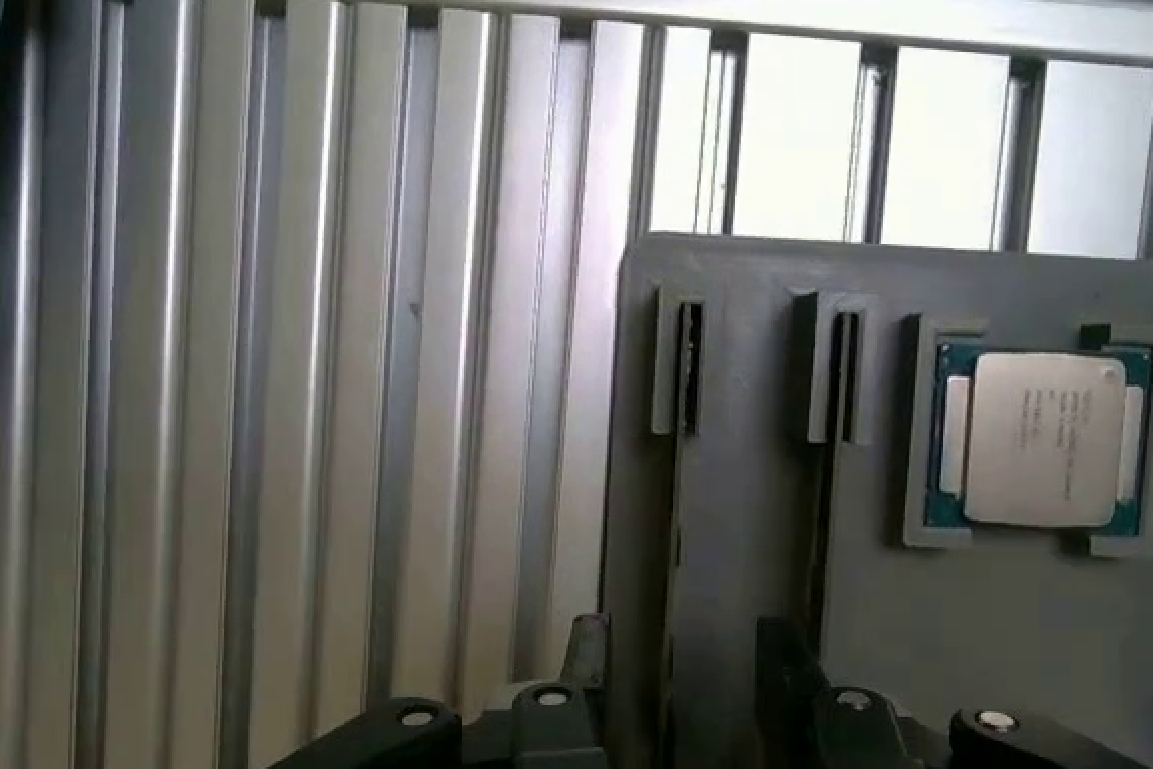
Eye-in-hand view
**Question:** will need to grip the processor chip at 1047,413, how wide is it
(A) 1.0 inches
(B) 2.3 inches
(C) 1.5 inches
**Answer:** C

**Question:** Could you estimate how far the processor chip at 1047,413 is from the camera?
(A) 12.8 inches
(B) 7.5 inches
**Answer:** B

